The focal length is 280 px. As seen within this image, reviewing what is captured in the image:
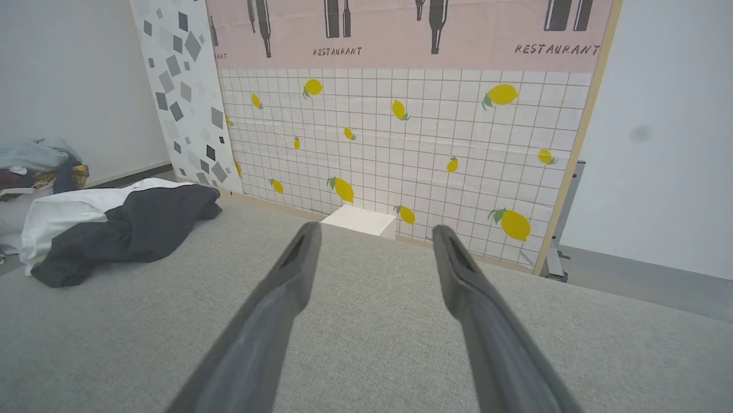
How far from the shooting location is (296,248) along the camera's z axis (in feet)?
0.308

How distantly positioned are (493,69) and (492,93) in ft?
0.188

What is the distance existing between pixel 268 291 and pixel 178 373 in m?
0.257

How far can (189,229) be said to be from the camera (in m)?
0.477

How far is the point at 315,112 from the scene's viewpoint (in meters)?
1.015

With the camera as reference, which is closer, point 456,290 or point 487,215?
point 456,290

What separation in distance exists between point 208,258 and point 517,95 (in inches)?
30.61

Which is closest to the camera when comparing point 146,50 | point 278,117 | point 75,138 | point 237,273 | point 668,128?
point 237,273

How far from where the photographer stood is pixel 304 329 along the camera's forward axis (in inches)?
11.39

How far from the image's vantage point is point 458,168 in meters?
0.856

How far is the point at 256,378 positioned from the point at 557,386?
0.201 ft

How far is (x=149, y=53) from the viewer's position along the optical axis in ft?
4.262

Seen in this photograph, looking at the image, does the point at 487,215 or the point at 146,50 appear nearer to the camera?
the point at 487,215

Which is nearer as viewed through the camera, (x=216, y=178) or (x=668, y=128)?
(x=668, y=128)

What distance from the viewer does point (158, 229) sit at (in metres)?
0.419

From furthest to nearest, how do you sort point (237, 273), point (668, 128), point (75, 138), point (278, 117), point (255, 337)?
point (75, 138) → point (278, 117) → point (668, 128) → point (237, 273) → point (255, 337)

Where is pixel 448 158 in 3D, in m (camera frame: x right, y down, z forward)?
(0.255, -0.142, 0.860)

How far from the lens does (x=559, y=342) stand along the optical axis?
0.908 ft

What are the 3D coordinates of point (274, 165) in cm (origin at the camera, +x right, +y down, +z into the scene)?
(-38.9, -17.1, 121.5)

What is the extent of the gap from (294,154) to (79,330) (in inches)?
35.79

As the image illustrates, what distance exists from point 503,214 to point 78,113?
7.024 ft

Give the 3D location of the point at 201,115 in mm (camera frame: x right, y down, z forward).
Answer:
(-761, -418, 1304)

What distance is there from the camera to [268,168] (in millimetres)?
1240
